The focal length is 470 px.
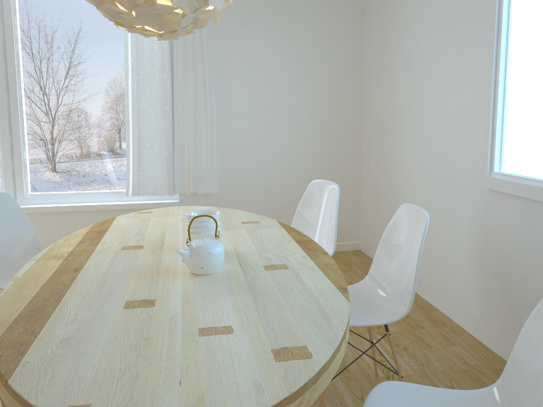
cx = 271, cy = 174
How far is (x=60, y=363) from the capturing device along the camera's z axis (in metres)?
1.08

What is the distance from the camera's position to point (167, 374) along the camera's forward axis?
1.03 meters

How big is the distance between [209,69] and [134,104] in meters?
0.70

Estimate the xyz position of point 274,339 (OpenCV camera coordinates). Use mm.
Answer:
(9, 422, 1197)

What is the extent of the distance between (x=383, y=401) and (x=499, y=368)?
4.55ft

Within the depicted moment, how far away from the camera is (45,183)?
404cm

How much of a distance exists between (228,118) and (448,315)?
2.36 m

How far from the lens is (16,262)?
8.13ft

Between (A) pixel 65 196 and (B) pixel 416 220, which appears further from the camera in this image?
(A) pixel 65 196

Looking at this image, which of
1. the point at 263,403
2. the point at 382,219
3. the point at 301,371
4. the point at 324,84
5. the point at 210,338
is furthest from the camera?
the point at 324,84

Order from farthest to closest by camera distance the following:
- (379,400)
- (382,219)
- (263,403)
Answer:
(382,219)
(379,400)
(263,403)

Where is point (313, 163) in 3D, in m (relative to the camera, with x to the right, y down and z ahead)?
(0.39, -0.10, 4.36)

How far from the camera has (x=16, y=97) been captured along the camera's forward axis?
3.89 meters

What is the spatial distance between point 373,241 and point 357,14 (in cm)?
206

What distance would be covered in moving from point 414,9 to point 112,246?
8.62ft

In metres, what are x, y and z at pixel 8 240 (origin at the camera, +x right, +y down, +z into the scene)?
(-1.38, 0.35, 2.46)

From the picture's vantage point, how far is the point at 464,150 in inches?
110

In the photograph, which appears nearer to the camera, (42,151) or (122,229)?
(122,229)

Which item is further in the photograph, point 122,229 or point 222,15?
point 222,15

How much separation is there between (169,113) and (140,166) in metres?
0.52

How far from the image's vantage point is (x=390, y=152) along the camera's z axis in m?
3.81

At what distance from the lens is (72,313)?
1354mm

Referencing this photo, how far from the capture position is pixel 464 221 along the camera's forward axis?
2826 millimetres
